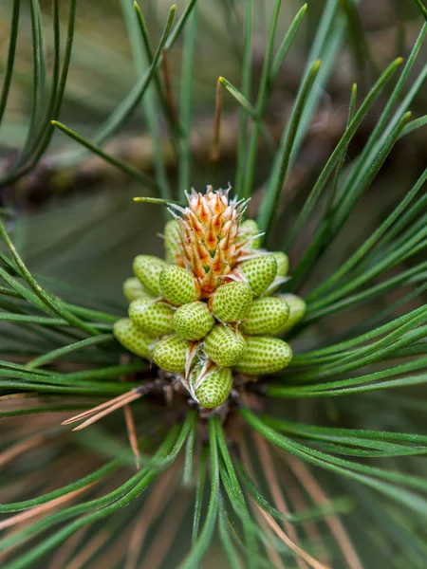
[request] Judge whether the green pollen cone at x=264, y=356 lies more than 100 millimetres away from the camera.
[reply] Yes.
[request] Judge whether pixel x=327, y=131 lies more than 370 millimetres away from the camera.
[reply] No.
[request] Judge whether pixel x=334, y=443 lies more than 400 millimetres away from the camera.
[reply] No.
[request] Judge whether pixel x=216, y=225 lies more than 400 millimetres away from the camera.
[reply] No.
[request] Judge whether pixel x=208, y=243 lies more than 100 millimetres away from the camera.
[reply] Yes.
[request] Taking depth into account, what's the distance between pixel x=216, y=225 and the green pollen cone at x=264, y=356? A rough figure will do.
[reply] About 3 centimetres.
